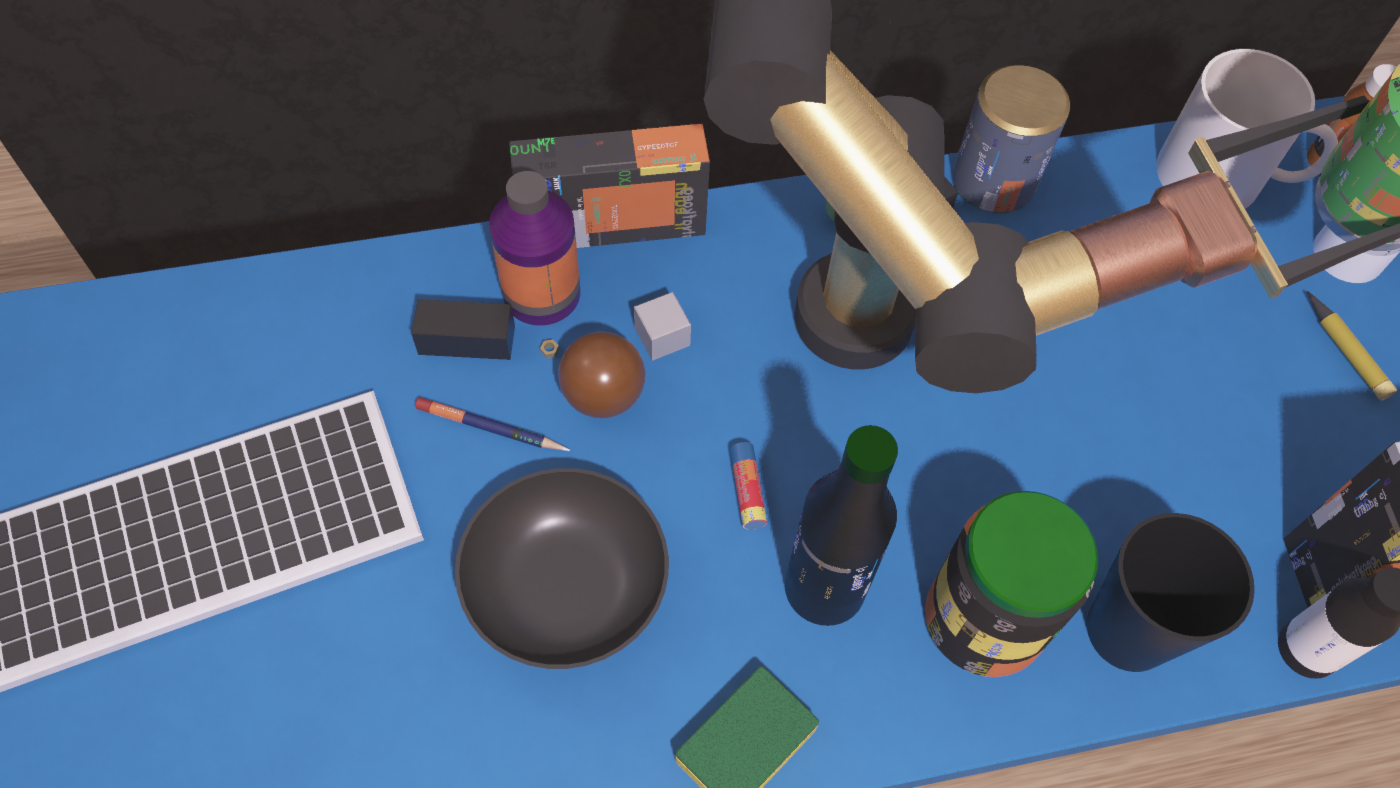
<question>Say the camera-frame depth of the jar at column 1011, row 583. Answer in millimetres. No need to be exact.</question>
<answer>797 mm</answer>
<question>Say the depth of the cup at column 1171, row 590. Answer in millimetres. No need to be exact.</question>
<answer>912 mm</answer>
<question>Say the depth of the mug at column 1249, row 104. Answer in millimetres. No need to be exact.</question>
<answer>1107 mm</answer>
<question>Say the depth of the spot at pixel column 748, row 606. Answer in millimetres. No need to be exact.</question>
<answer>928 mm</answer>
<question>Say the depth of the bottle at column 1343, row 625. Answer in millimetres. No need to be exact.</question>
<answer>844 mm</answer>
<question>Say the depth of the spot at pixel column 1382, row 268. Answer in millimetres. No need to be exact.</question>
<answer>1069 mm</answer>
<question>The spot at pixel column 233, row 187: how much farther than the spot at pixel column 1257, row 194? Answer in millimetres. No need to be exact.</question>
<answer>364 mm</answer>
